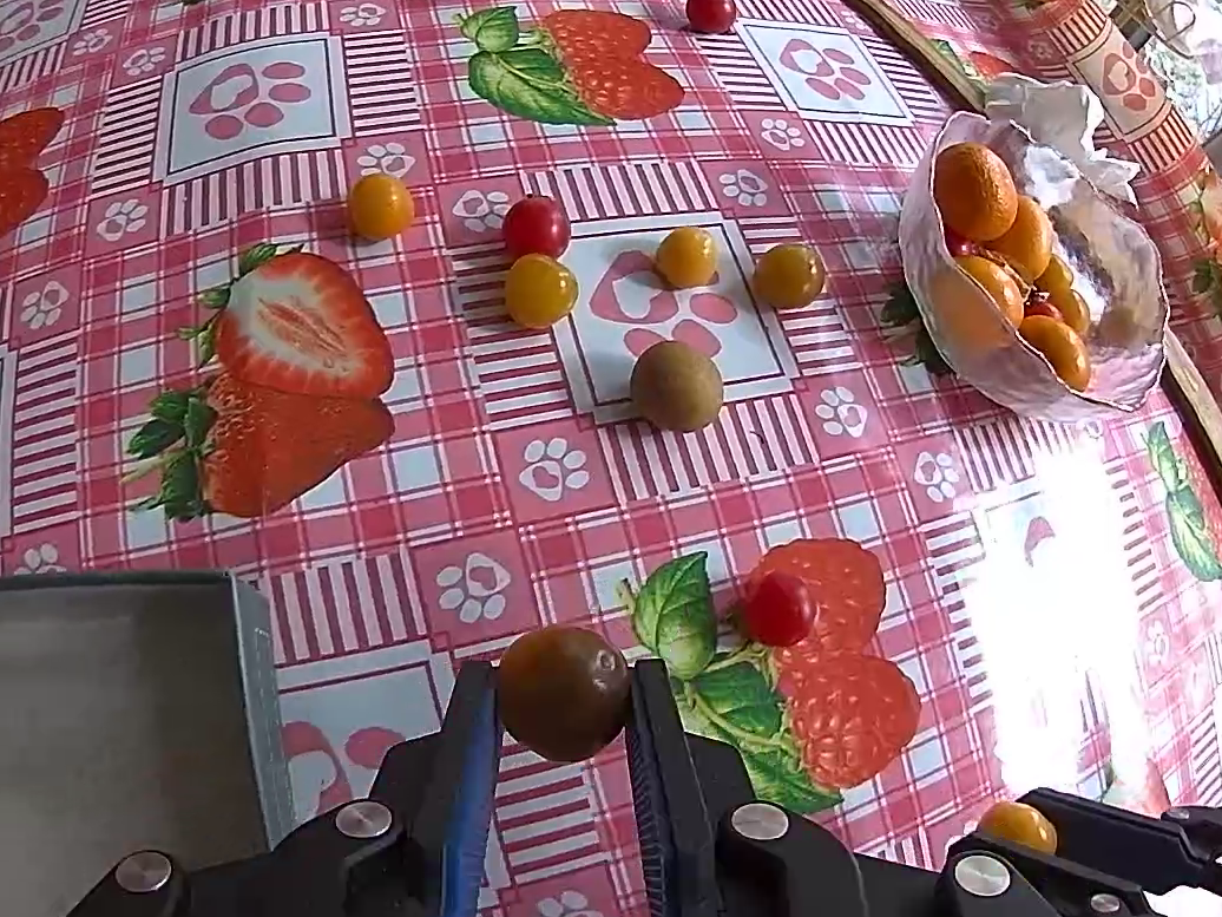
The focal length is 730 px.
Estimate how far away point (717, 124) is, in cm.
26.2
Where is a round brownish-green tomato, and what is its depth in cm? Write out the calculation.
Position in the image: (564, 693)
Opposite edges: (497, 693), (630, 693)
Size in the image = 630 - 497 = 133 px
Actual size: about 2.1 cm
Distance = focal length * actual size / size in the image = 730 * 2.1 / 133 = 11.5 cm
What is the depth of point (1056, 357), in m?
0.216
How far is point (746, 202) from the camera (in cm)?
25.1
